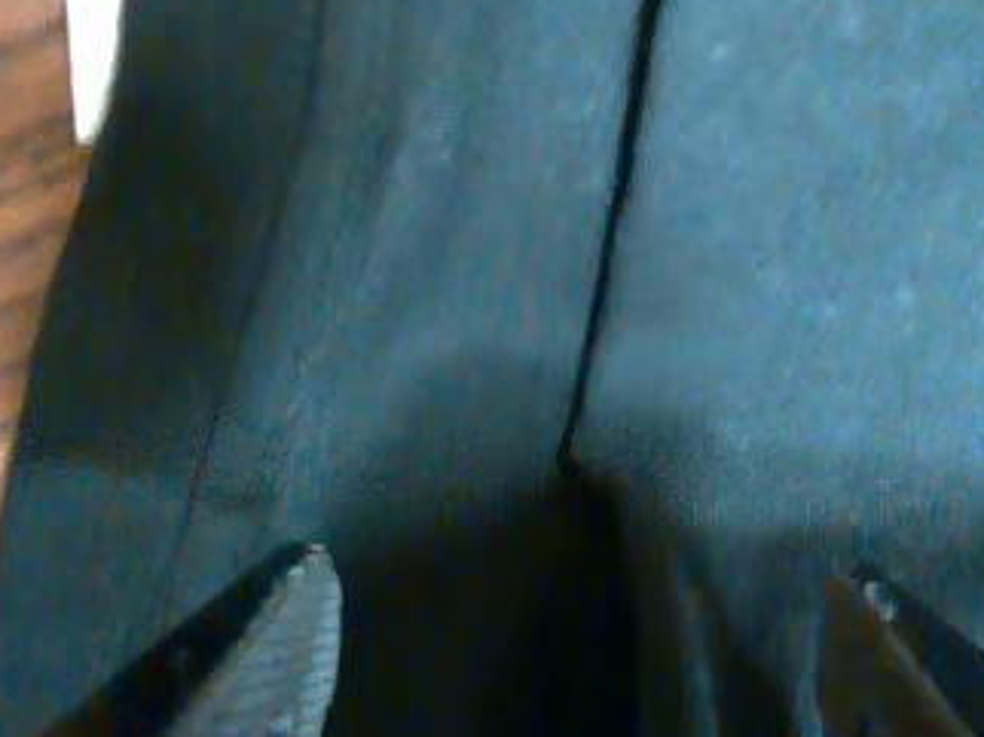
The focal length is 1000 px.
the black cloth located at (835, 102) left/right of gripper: Right
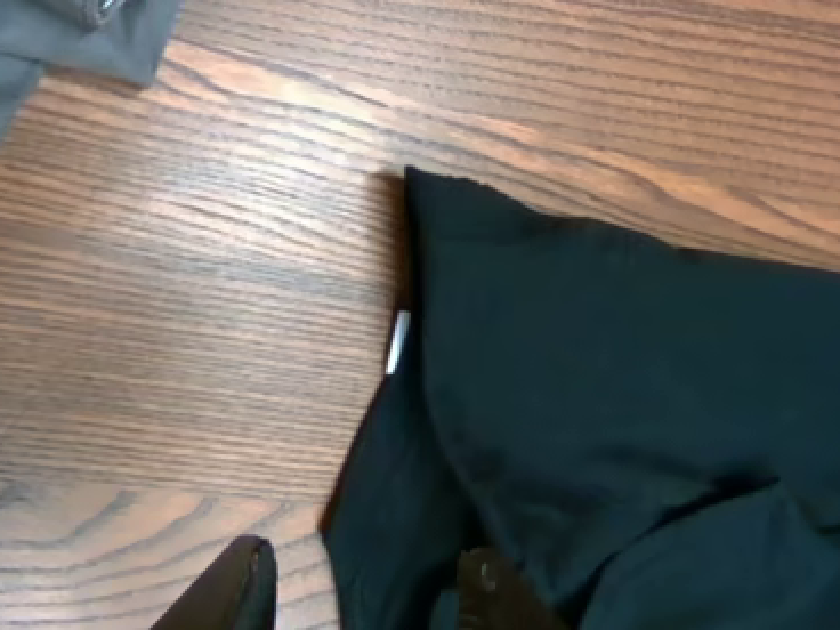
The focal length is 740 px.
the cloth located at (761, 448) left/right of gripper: Right
